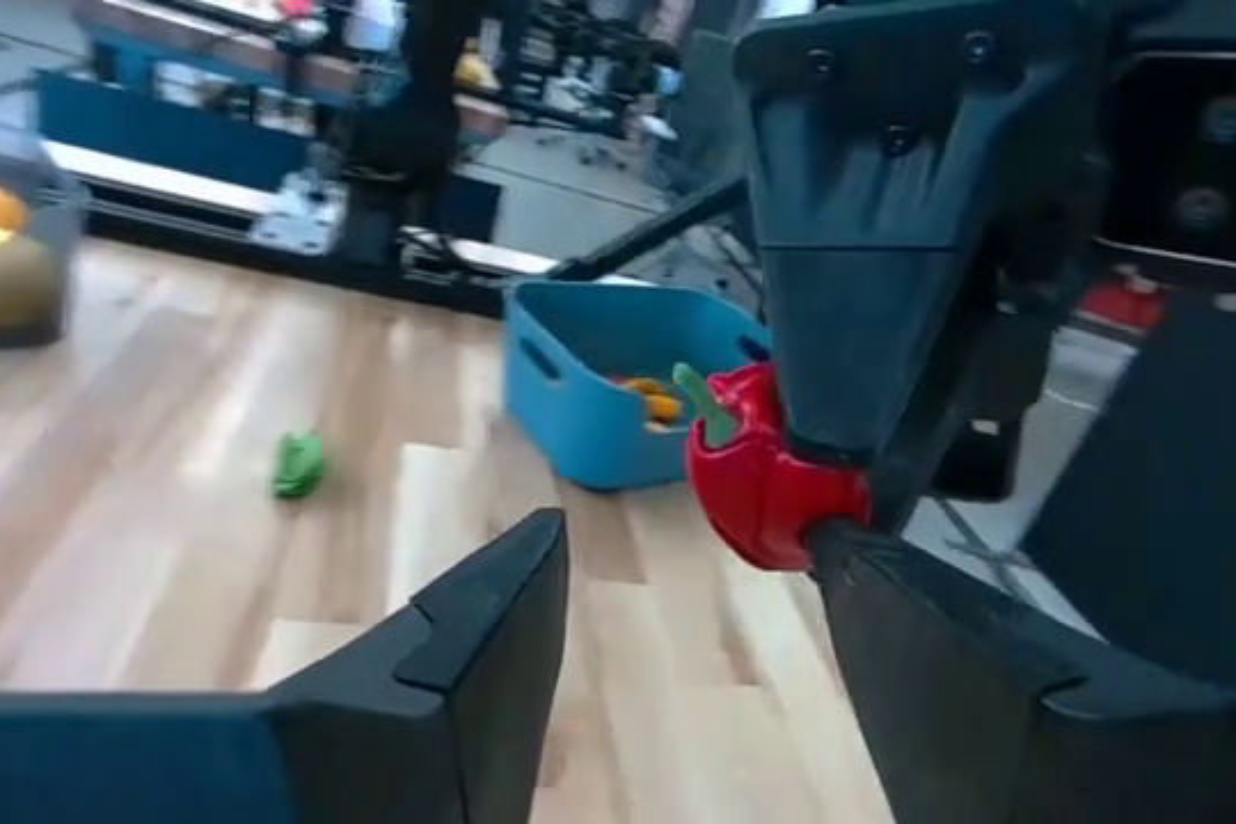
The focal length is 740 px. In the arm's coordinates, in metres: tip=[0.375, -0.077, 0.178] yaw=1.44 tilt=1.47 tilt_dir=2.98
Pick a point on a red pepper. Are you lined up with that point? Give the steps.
Red pepper: pixel (767, 493)
Spot straight below the gripper: (707, 547)
Error right in the picture ~ 0.005 m
Error up in the picture ~ 0.000 m
Picture right, in the arm's axes = (cos(yaw), sin(yaw)) = (cos(1.44), sin(1.44)) = (0.130, 0.991)
Picture up, in the arm's axes = (-sin(yaw), cos(yaw)) = (-0.991, 0.130)
Move = error right * picture right + error up * picture up = 0.005 * (0.130, 0.991) + 0.000 * (-0.991, 0.130) = (0.001, 0.005) m
New position = tip + move = (0.375, -0.077) + (0.001, 0.005) = (0.376, -0.072) m
Distance to move = sqrt(0.001**2 + 0.005**2) = 0.005 m
Lined up (within 0.02 m)? 0.005 < 0.02, so yes
